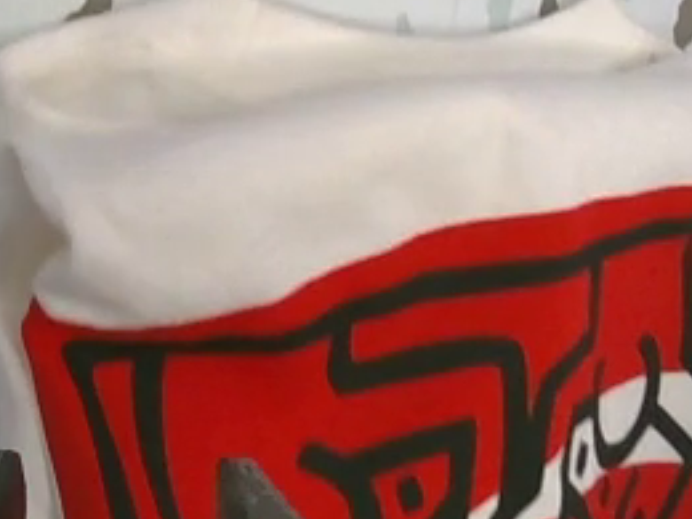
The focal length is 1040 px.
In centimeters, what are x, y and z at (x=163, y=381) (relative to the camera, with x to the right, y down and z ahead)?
(-3.7, 2.5, 20.9)

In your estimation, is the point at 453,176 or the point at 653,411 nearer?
the point at 453,176

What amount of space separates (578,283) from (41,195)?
0.472 ft

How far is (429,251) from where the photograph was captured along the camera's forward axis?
0.242 metres

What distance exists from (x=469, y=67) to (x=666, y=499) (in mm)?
146

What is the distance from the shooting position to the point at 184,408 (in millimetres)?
214

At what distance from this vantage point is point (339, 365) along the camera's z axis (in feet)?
0.771

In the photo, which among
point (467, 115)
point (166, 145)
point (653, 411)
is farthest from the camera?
point (653, 411)

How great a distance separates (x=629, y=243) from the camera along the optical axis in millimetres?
293

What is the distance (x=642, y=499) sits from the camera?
324 mm

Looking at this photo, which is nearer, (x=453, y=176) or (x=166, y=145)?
(x=166, y=145)

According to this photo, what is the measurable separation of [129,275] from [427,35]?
0.125m

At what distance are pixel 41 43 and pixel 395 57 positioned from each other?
3.85 inches

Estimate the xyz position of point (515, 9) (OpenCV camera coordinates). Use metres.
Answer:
(0.046, -0.070, 0.308)

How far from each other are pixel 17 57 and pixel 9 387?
0.214ft

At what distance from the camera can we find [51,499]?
0.635 feet

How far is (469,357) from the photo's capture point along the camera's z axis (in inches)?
9.97

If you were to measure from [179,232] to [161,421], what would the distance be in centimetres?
4.2

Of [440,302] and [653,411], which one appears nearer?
[440,302]

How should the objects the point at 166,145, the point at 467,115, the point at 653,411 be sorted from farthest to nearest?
the point at 653,411 → the point at 467,115 → the point at 166,145

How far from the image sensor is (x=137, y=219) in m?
0.190

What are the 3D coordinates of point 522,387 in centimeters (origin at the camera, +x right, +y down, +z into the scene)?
(4.2, 3.1, 26.1)

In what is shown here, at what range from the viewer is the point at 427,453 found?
25.0 centimetres
